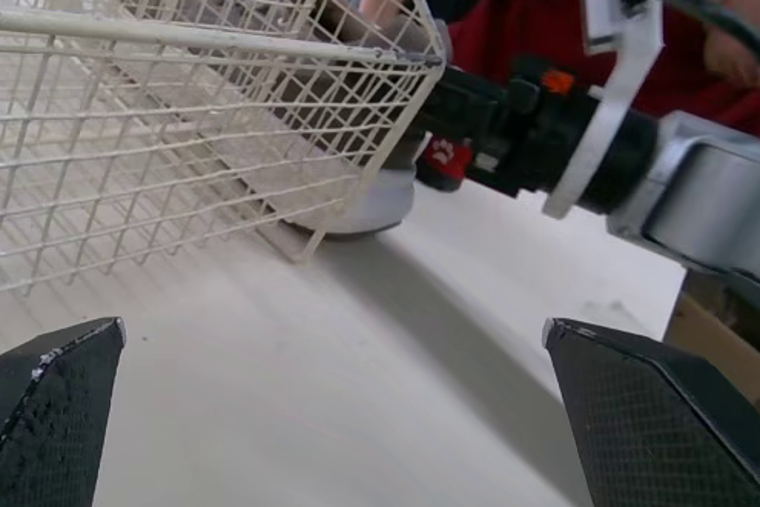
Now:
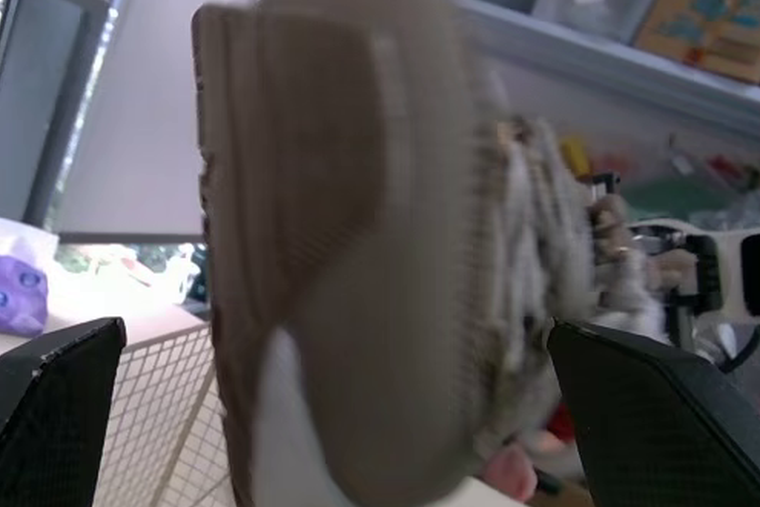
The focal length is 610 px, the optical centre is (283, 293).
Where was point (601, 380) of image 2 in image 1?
on the gripper
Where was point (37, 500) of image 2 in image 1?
on the gripper
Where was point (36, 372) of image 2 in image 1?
on the gripper
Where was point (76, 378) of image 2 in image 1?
on the gripper
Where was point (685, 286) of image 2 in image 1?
out of view
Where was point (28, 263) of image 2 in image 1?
out of view
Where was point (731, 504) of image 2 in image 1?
on the gripper
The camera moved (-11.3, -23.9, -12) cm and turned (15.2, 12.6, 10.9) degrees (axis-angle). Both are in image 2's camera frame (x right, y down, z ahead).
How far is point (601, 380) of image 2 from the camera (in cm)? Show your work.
Match in image 1: it moves with the camera, so can't triangulate
Estimated depth ≈ 8.6 cm
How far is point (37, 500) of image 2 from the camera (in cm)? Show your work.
Match in image 1: it moves with the camera, so can't triangulate
Estimated depth ≈ 6.9 cm
